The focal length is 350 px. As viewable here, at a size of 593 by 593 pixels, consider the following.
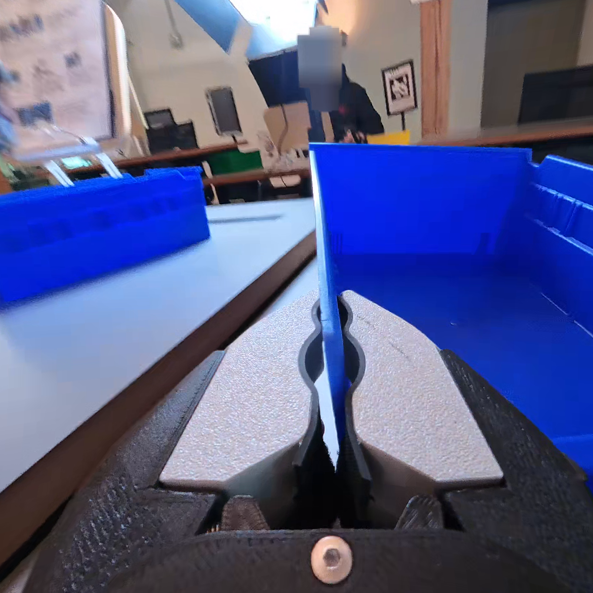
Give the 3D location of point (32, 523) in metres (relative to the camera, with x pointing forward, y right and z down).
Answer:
(0.186, -0.130, 0.115)

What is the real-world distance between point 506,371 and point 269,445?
7.77 inches

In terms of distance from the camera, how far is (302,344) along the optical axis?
9.6cm

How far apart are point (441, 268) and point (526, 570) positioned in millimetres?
316

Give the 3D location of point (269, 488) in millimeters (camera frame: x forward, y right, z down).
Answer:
(65, -5, 37)

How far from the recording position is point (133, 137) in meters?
2.66

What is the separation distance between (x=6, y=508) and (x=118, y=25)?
74.9 cm

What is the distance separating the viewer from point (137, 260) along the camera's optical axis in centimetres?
52.9

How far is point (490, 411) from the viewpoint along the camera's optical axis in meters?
0.07

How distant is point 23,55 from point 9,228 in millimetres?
530

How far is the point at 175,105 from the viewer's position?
17.085 ft

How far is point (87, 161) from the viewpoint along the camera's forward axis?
241.9cm

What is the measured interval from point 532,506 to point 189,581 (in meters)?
0.05

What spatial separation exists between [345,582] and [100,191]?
0.52m

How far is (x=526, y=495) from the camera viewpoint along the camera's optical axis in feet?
0.18

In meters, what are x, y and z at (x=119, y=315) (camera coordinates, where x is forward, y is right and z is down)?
(0.356, -0.164, 0.021)

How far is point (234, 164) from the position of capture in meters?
2.20

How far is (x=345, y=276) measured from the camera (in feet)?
1.07
